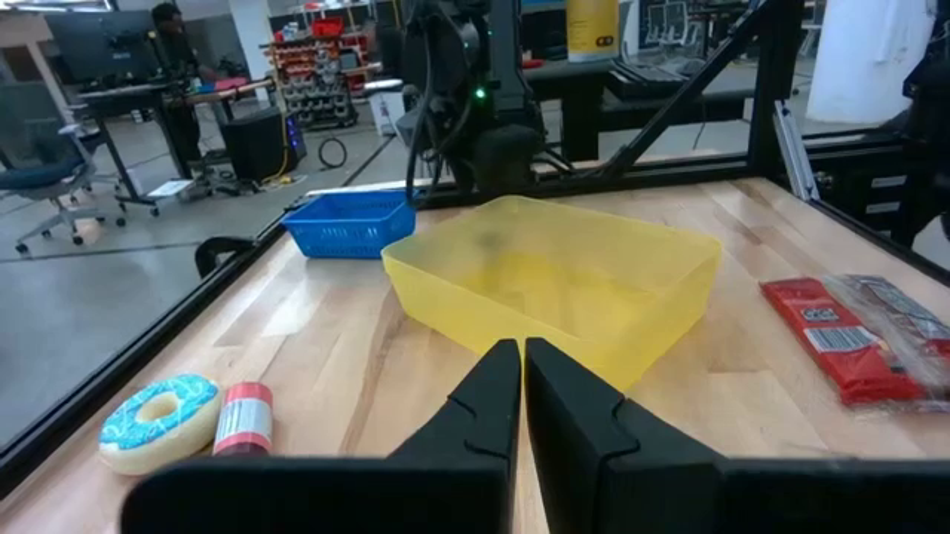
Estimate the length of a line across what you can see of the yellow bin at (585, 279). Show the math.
Real size: about 27.6 cm
Edges: (394, 243), (695, 320)
Size in the image = sqrt((695 - 394)^2 + (320 - 243)^2) = 311 px
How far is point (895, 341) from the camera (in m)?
0.330
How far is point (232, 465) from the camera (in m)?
0.034
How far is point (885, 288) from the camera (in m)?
0.393
